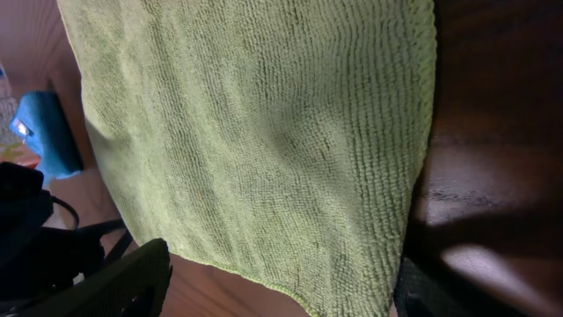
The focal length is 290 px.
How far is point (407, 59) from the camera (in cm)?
7.1
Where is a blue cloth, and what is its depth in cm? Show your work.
Location: (47, 136)
Opposite edges: (26, 93), (59, 178)
Apparent size = √((59 - 26)² + (178 - 93)²) = 91 px
Physical size ≈ 11.7 cm
Distance = focal length × physical size / apparent size = 290 × 11.7 / 91 = 37.3 cm
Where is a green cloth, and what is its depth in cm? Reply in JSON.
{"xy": [257, 98], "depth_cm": 11.1}
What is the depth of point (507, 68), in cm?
6.1
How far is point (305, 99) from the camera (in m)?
0.095
